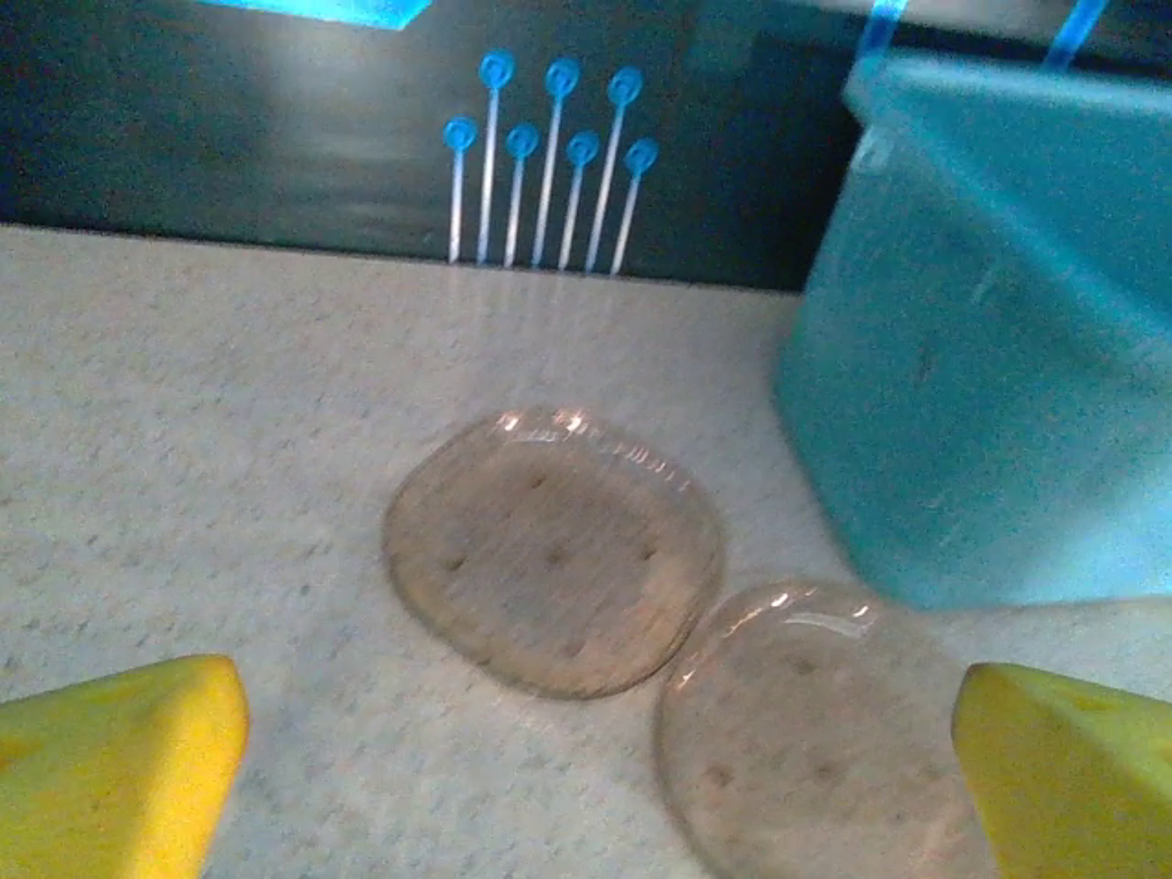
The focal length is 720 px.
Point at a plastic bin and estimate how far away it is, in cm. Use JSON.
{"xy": [975, 376], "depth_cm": 26.4}
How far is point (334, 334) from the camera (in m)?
0.408
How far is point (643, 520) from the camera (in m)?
0.353
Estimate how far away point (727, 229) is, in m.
0.482
